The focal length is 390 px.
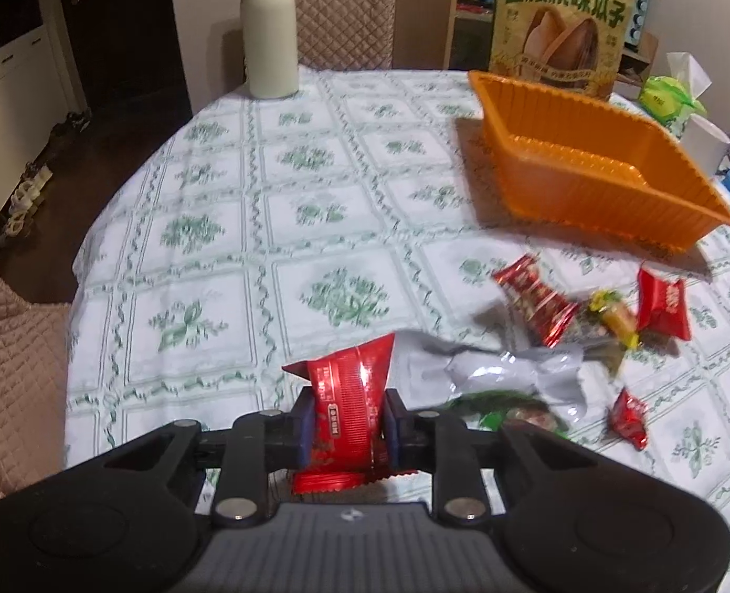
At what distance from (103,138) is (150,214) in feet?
7.844

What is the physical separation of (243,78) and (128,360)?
4.204ft

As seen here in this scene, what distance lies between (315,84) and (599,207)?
15.62 inches

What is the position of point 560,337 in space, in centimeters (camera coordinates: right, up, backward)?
(11.3, -2.3, -20.5)

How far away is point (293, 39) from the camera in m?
0.412

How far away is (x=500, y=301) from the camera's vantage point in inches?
9.93

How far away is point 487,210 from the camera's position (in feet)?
1.027

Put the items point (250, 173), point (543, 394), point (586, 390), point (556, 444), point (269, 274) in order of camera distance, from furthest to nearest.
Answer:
1. point (250, 173)
2. point (269, 274)
3. point (586, 390)
4. point (543, 394)
5. point (556, 444)

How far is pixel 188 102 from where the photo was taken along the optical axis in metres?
2.143

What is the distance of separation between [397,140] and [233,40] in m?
1.071

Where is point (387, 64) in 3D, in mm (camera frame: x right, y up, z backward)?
(71, 697, -1029)

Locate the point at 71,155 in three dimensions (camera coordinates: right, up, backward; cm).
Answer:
(-183.0, 89.6, -182.5)

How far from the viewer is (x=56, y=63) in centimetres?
171.5

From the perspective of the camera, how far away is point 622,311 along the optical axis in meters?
0.209

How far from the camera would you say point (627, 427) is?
182 millimetres

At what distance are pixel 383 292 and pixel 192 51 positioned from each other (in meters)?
1.284

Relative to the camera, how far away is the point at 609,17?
0.343 meters

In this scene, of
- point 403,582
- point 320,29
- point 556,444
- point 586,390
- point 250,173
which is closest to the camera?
point 403,582

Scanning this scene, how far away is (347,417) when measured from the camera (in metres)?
0.130

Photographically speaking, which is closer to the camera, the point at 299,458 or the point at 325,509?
the point at 325,509

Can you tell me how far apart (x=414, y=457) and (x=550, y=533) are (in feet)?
0.171

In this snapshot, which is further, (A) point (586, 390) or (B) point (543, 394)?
(A) point (586, 390)

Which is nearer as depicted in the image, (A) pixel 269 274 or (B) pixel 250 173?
(A) pixel 269 274
